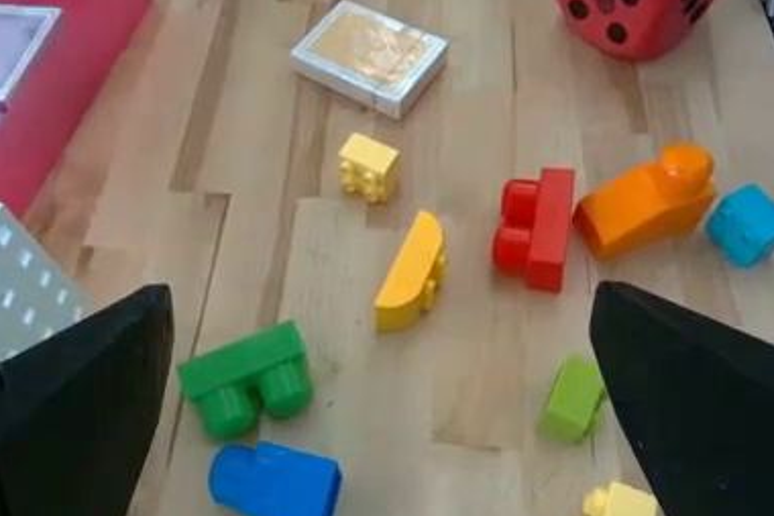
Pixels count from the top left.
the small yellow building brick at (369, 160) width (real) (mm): 36
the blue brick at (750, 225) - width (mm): 37
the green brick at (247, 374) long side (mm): 58
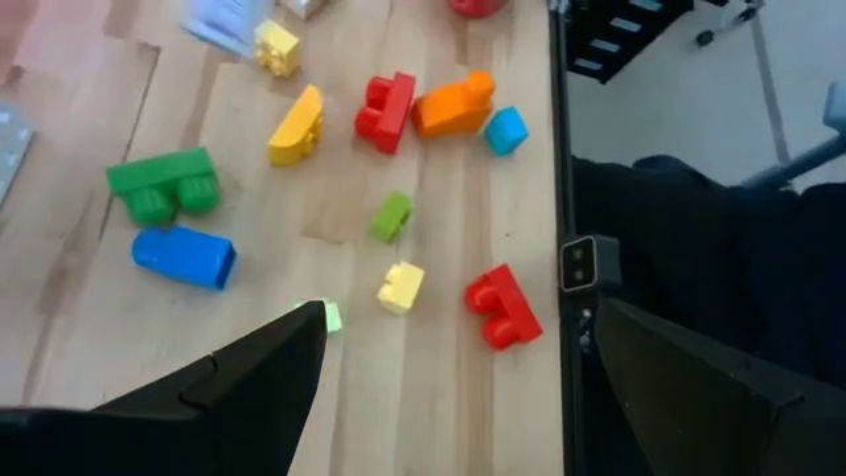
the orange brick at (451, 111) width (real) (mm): 49
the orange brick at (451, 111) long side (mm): 72
